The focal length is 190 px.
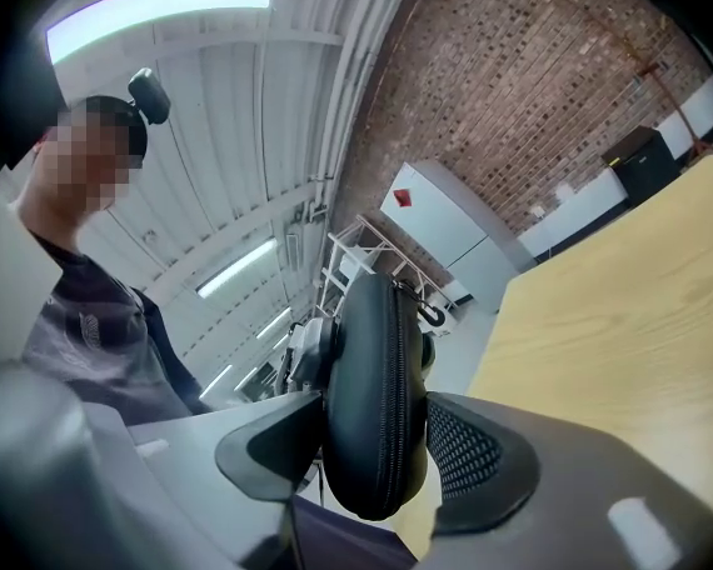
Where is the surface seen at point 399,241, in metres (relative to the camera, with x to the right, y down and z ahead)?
(0.593, -0.605, 2.557)

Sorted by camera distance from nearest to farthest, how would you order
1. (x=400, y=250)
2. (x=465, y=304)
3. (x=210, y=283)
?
1. (x=210, y=283)
2. (x=465, y=304)
3. (x=400, y=250)

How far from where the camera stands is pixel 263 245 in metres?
2.269

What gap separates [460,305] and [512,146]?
197.8 centimetres

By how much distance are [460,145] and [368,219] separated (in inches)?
61.42

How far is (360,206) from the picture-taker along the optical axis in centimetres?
261.3

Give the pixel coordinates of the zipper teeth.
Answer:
(400, 386)

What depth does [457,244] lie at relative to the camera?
140.8cm

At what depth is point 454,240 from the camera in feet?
4.592

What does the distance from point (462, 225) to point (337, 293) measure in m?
3.486

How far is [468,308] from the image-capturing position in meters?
2.152

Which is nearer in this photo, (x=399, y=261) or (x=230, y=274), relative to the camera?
(x=230, y=274)

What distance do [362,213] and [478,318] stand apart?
208.4cm

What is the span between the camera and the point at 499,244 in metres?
1.211

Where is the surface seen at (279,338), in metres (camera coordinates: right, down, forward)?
(-2.230, 1.501, 5.148)

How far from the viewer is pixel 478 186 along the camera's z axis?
145.6 cm

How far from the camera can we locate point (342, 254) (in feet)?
9.020

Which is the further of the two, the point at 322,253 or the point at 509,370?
the point at 322,253
